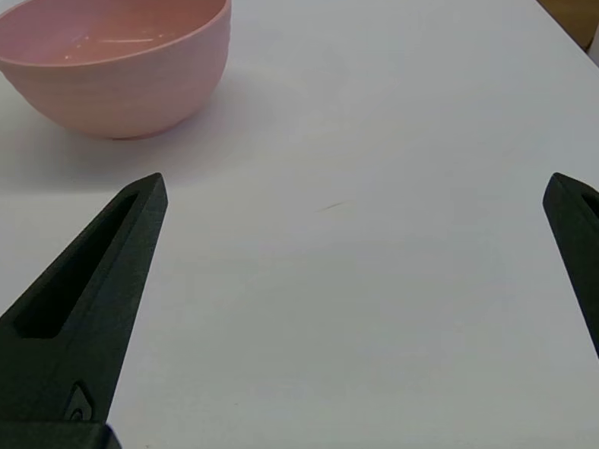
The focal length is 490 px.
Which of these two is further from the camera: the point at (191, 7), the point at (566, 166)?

point at (191, 7)

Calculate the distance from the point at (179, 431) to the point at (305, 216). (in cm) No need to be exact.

14

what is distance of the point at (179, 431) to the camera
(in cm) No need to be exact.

23

